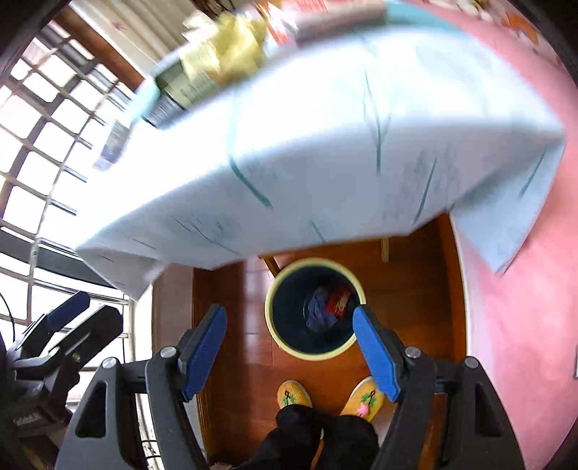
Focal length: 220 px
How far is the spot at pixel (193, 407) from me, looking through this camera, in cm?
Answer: 66.8 centimetres
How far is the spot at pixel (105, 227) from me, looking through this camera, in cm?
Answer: 18.3 centimetres
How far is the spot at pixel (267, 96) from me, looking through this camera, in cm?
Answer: 14.1 centimetres
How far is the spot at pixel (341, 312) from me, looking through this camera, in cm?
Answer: 66.1 centimetres
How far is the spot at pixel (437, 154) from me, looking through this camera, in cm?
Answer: 11.4 centimetres
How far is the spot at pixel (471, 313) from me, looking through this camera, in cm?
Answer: 32.9 centimetres
